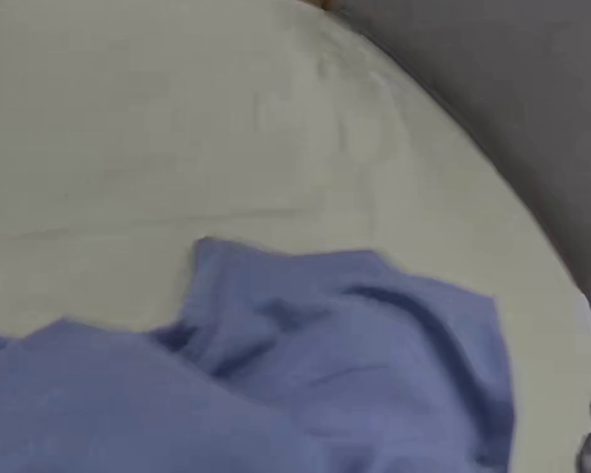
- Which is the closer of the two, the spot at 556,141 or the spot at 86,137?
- the spot at 86,137
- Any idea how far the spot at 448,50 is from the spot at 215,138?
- approx. 67.8 cm
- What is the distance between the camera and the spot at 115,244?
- approx. 17.6 cm
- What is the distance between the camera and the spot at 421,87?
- approx. 76.9 cm
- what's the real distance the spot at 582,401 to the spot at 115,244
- approx. 47.5 cm
